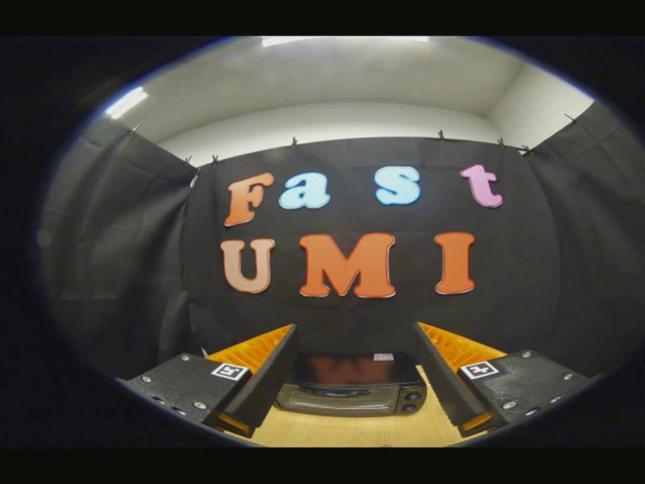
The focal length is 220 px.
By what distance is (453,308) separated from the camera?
619 mm

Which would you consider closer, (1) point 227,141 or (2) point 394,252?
(2) point 394,252

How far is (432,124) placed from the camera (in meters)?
1.365

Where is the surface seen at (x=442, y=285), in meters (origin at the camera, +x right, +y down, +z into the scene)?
(0.398, 0.167, 0.647)

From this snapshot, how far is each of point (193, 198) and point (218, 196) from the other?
8.13 inches

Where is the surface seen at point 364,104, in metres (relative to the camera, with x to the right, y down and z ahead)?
(0.291, -1.336, 1.489)

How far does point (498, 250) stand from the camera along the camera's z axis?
61.8 centimetres

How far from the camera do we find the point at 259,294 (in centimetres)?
80.8

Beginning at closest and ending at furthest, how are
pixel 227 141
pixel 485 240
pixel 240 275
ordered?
1. pixel 485 240
2. pixel 240 275
3. pixel 227 141

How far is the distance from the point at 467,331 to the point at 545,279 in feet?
1.437

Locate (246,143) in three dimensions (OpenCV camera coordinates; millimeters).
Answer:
(-638, -899, 1538)

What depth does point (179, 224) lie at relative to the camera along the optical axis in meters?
1.006

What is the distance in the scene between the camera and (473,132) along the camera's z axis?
1.303 meters

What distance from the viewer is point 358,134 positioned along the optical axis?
1416mm

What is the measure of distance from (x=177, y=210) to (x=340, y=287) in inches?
38.61

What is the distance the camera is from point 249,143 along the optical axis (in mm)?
1533

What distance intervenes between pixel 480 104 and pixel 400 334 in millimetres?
2209

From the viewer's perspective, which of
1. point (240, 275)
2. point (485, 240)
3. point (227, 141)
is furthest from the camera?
point (227, 141)

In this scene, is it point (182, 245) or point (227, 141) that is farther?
point (227, 141)

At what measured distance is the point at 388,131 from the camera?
1.392 meters

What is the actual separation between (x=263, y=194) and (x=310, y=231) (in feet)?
0.989

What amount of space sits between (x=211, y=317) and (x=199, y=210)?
598 millimetres

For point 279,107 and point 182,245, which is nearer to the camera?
point 182,245
